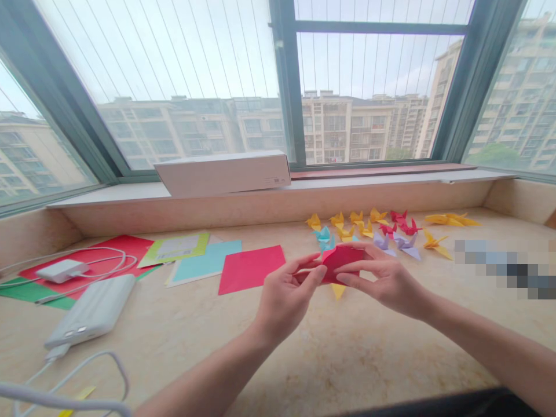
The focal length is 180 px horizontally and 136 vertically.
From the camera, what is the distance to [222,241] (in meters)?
0.600

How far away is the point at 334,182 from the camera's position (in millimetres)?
624

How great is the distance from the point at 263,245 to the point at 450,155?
1.011 meters

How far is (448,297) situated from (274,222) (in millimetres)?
541

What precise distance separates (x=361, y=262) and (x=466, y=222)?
1.828 ft

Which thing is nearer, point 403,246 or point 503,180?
point 403,246

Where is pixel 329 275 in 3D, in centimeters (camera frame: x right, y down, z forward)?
(7.5, 12.9, 25.9)

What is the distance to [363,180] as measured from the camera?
60.8 cm

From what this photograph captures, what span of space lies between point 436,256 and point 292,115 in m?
0.776

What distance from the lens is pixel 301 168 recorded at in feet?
2.750

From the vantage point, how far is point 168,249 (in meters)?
0.583

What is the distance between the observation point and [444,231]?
1.559 ft

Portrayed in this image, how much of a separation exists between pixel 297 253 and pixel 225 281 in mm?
181

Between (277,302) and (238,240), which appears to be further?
(238,240)

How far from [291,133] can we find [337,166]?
11.35 inches

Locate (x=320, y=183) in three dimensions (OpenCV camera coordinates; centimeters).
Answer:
(14.8, -11.4, 61.9)

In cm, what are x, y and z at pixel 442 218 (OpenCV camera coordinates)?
(54.8, 4.4, 52.7)

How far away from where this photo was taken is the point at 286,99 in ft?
2.280

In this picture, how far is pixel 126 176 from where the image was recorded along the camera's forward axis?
0.881 metres

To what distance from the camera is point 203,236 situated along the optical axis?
645 millimetres

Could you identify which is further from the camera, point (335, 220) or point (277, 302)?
point (335, 220)

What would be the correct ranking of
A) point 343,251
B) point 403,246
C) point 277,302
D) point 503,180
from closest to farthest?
point 277,302 < point 343,251 < point 403,246 < point 503,180

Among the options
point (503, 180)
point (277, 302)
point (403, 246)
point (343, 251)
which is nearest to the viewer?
point (277, 302)
